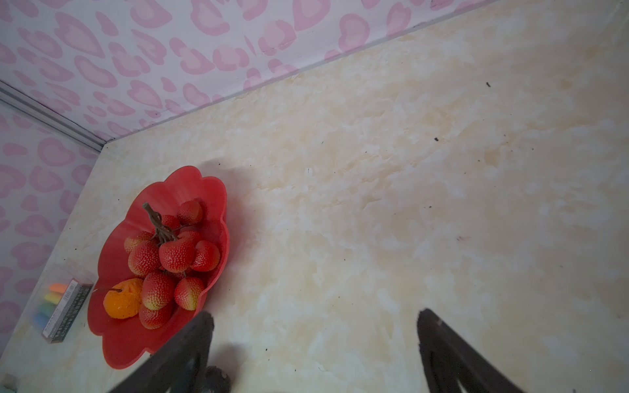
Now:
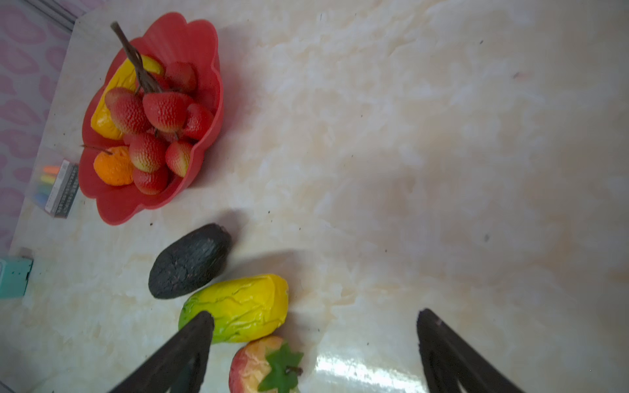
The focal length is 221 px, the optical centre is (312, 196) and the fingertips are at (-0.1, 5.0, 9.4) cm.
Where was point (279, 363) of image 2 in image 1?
out of view
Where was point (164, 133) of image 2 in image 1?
[174, 273]
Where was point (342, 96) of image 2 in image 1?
[327, 240]
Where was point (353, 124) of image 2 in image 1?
[338, 267]
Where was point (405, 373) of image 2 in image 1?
out of view
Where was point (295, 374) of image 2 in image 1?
out of view
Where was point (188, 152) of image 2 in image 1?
[197, 291]
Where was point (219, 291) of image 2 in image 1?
out of view
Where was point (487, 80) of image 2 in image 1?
[438, 239]
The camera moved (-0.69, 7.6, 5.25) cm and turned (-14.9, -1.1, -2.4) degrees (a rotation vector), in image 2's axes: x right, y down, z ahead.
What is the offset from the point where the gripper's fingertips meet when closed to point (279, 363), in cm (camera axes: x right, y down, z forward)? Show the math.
Same point in image 1: out of view, so can't triangulate
Estimated depth ≈ 16.6 cm
Right of the camera ≈ -2.5 cm
Down from the camera ≈ 11.7 cm
Offset = (right, down, depth) - fingertips = (-2.5, 11.7, 16.6) - (-0.1, 5.0, 9.4) = (-2.4, 6.7, 7.2) cm
Between the fingers? no
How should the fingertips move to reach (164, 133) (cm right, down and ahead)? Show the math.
Same point in image 1: (174, 273)
Lens distortion: small, but non-square pixels can throw off triangulation
Estimated depth ≈ 25.8 cm
Right of the camera ≈ -17.4 cm
Down from the camera ≈ -6.9 cm
Offset = (right, down, depth) - fingertips = (-17.4, -6.9, 25.8) - (-0.1, 5.0, 9.4) = (-17.3, -11.9, 16.4) cm
Between the fingers? no
